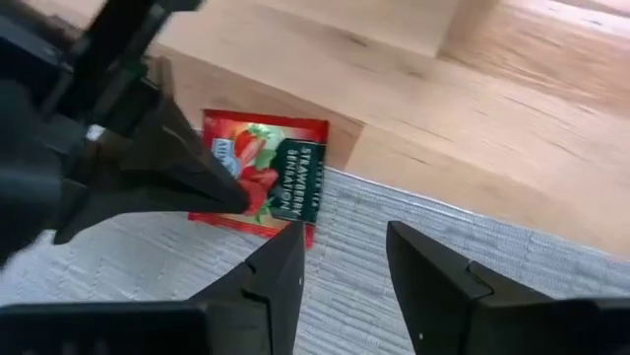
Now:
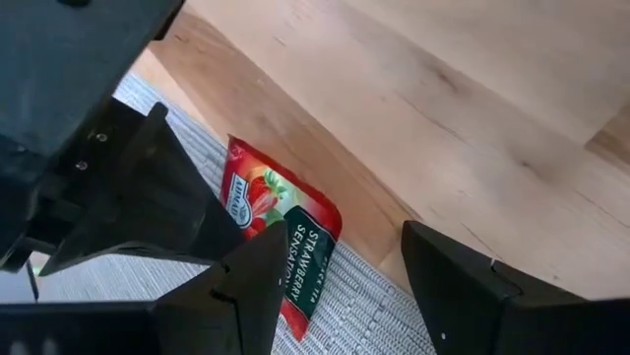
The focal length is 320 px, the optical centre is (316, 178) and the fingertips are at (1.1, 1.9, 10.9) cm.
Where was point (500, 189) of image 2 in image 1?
[404, 91]
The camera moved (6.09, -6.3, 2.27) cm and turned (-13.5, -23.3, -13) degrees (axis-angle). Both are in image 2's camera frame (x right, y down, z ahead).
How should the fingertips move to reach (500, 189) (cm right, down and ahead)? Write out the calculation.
Match in image 1: (404, 91)
Lens distortion: small
Corrected for the turn = (404, 91) rotated by (13.5, 23.3, 13) degrees = (631, 15)
Shift in y = 15 − 189 = -174 px
Pixels from centre = 15 − 178 = -163 px
Depth = (focal length × move down − pixels from centre × move ahead) ÷ shift = (320 × (-6.3) − (-163) × 2.27) ÷ (-174) = (-2016 − (-370.01)) ÷ (-174) = -1645.99 ÷ (-174) = 9.5 cm
Right of the camera = (x − centre x) × depth ÷ focal length = (500 − 316) × 9.5 ÷ 320 = 5.5 cm
Down from the camera = (y − centre y) × depth ÷ focal length = (189 − 178) × 9.5 ÷ 320 = 0.3 cm
From the fingertips = (right, down, depth) − fingertips = (5.5, 0.3, 9.5) − (1.1, 1.9, 10.9) = (4.4, -1.6, -1.4) cm
If I closed now, would that point be between the fingertips? no
